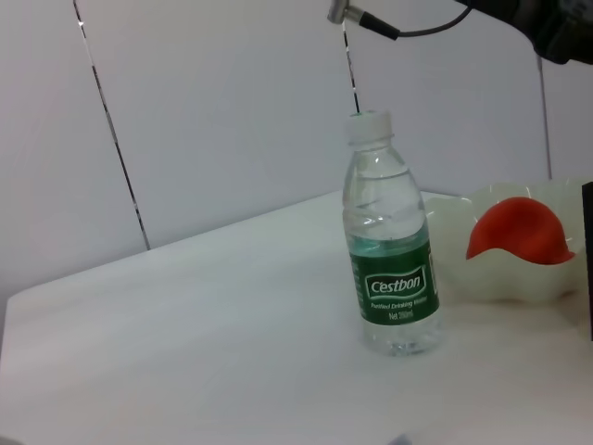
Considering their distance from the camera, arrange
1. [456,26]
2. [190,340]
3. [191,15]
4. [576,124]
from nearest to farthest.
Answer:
[190,340]
[576,124]
[456,26]
[191,15]

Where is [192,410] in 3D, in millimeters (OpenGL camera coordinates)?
(-79, -132, -401)

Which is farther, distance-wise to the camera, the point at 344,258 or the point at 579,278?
the point at 344,258

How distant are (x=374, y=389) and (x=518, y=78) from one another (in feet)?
1.440

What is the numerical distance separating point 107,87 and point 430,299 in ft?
2.012

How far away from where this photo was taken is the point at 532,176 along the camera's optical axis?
68.0cm

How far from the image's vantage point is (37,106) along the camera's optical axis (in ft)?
2.571

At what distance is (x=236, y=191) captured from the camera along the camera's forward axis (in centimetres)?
92.9

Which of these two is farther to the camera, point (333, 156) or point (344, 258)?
point (333, 156)

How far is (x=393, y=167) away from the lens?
383 mm

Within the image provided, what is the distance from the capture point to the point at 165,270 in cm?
74.9

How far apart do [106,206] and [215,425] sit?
54.9 cm

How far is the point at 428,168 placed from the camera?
2.822 ft

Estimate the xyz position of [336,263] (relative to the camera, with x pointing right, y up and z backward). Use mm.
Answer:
(39, -46, -638)

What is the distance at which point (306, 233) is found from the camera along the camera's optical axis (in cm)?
78.6

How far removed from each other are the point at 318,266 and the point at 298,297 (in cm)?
8.2

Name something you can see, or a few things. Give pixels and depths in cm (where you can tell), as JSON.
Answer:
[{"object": "clear fruit plate", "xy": [463, 269]}, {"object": "red-orange fruit", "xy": [517, 232], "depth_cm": 46.7}, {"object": "bottle", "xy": [389, 250], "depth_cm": 38.7}]

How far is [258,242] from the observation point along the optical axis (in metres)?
0.788
